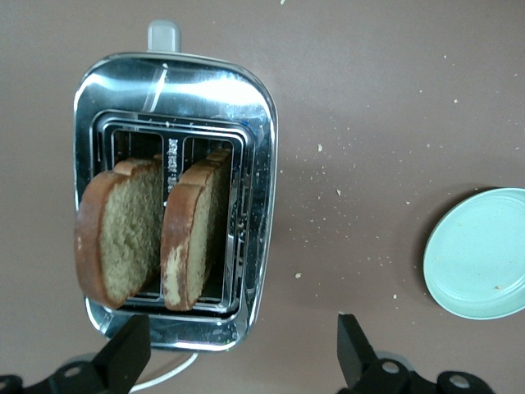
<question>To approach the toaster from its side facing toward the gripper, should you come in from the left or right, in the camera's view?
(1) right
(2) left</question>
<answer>1</answer>
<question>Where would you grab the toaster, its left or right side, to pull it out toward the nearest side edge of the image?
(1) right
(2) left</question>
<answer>2</answer>
